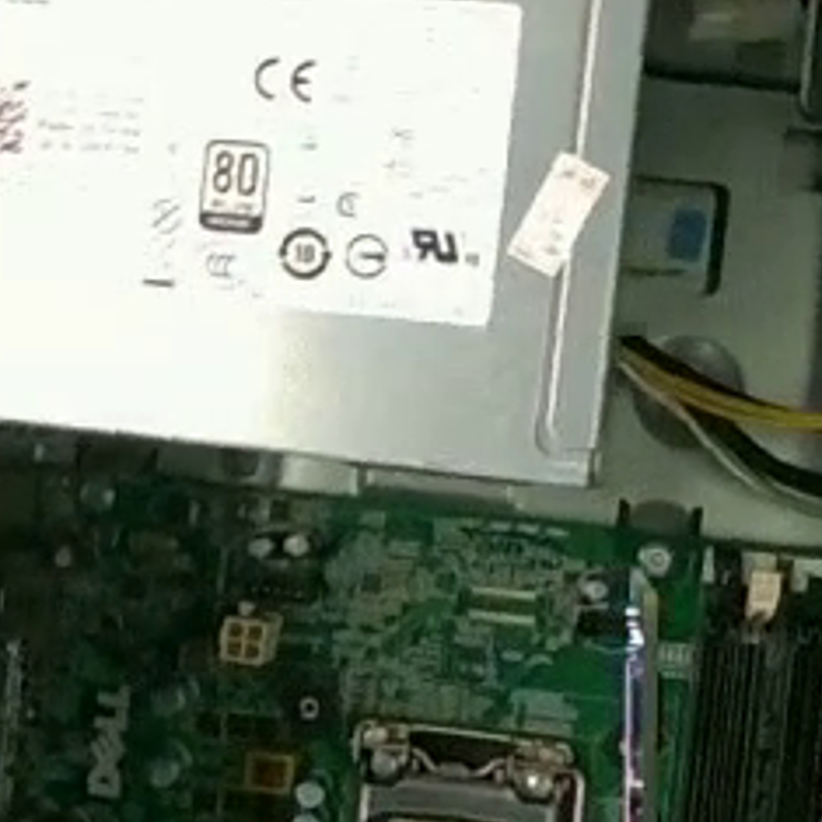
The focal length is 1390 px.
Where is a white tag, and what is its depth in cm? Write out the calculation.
Position in the image: (550, 229)
Edge pixels: (531, 268), (584, 161)
Size in the image = √((584 - 531)² + (268 - 161)²) = 119 px
Actual size ≈ 1.5 cm
Depth = focal length · actual size / size in the image = 1390 · 1.5 / 119 = 17.5 cm
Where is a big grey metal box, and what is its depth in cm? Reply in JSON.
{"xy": [155, 141], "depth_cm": 18.3}
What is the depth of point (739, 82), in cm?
33.2
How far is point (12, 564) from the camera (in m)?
0.31
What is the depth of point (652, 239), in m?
0.33
